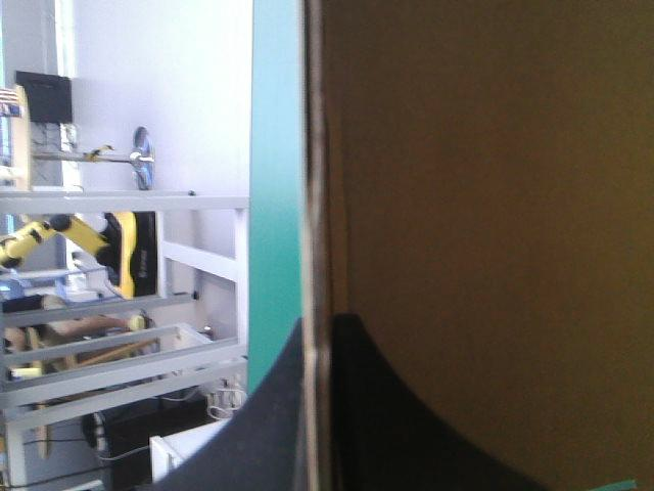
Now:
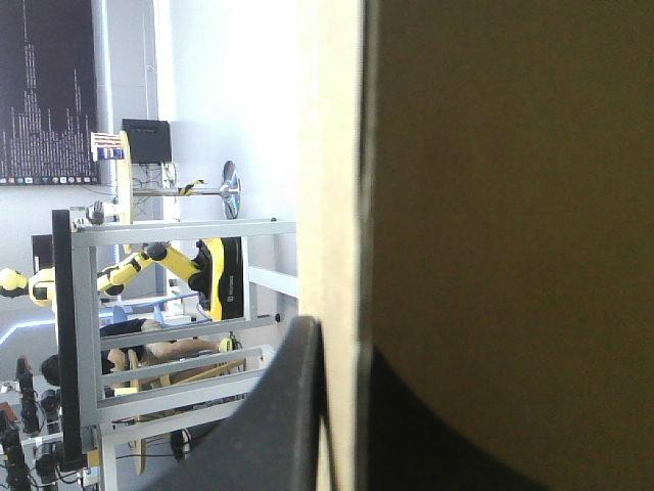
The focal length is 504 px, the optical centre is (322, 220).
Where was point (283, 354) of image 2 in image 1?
on the gripper
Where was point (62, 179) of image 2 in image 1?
out of view
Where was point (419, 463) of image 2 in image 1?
on the gripper
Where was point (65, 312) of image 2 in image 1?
out of view
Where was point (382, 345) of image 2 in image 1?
moved
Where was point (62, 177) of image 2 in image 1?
out of view
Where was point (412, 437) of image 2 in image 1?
on the gripper
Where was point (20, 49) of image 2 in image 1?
out of view
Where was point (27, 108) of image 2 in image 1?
out of view
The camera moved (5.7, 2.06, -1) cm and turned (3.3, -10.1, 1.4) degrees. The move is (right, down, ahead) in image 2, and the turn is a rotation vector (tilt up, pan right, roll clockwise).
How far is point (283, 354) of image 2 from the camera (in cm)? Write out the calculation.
In image 1: it moves with the camera, so can't triangulate
Estimated depth ≈ 9.6 cm
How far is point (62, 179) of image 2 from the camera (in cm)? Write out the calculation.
In image 1: out of view, so can't triangulate
Estimated depth ≈ 405.2 cm
